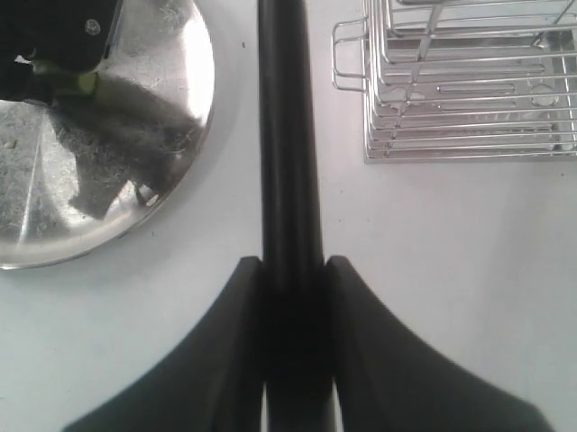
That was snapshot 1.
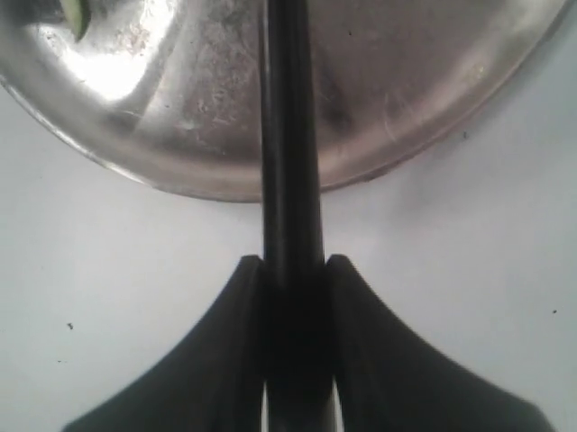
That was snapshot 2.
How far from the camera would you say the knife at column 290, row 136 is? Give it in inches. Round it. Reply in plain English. Depth: 4 inches.
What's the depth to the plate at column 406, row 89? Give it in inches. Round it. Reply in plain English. The depth is 7 inches.
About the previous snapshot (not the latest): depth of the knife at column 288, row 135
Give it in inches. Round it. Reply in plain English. That's 5 inches.
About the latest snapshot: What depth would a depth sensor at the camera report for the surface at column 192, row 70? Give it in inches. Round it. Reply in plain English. That's 8 inches.
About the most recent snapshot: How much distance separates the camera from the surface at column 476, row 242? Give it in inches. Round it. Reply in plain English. Looks like 7 inches.
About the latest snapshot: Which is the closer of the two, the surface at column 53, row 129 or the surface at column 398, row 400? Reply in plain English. The surface at column 398, row 400 is closer to the camera.
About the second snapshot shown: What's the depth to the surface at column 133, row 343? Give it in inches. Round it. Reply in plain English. The surface at column 133, row 343 sits about 8 inches away.
